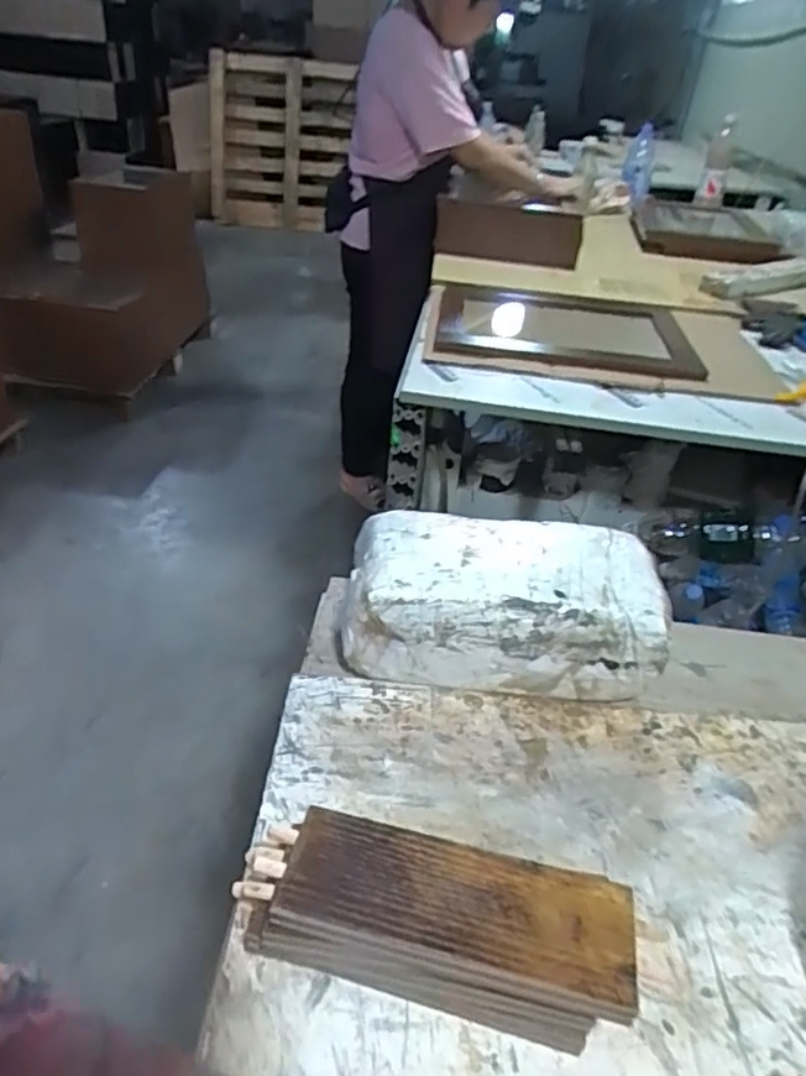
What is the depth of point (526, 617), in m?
0.540
